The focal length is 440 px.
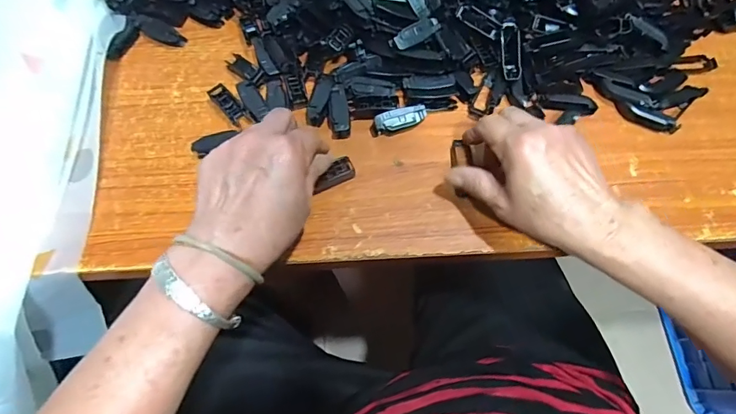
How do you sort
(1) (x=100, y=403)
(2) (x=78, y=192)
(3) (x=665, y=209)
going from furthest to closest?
(2) (x=78, y=192) > (3) (x=665, y=209) > (1) (x=100, y=403)

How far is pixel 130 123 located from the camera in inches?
16.66

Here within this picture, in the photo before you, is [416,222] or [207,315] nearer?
[207,315]

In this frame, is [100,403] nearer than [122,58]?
Yes

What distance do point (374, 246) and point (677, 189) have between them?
0.27 meters

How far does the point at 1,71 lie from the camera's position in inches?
16.41

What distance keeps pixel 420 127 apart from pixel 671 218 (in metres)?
0.24

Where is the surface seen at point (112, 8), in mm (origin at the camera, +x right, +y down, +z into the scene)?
(-248, -195, 443)

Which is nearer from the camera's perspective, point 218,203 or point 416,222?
point 218,203

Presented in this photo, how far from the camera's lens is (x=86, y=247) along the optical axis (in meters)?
0.38

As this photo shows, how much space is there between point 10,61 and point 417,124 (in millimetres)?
376

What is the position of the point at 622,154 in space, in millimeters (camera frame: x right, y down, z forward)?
(236, -49, 387)

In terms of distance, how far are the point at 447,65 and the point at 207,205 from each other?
0.794 feet

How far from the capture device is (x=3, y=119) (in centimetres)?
40.9

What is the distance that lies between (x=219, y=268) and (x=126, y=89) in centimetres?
26.3

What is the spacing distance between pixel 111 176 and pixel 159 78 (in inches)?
4.25

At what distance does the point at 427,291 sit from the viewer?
19.54 inches

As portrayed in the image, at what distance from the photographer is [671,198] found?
369 mm

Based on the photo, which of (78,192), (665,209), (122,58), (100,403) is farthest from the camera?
(122,58)

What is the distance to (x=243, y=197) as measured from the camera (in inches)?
11.39

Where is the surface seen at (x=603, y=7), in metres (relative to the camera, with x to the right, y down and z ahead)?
(0.223, -0.189, 0.392)

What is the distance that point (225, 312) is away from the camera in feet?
0.91

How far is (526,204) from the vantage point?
30.2cm
